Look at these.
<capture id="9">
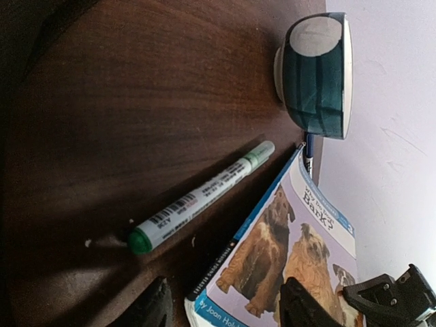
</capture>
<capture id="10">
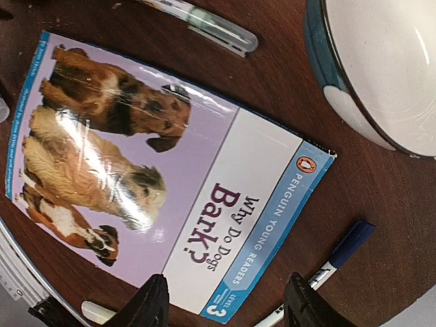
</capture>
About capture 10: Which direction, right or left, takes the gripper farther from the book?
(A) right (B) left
(A) right
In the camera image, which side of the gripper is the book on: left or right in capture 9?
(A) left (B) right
(B) right
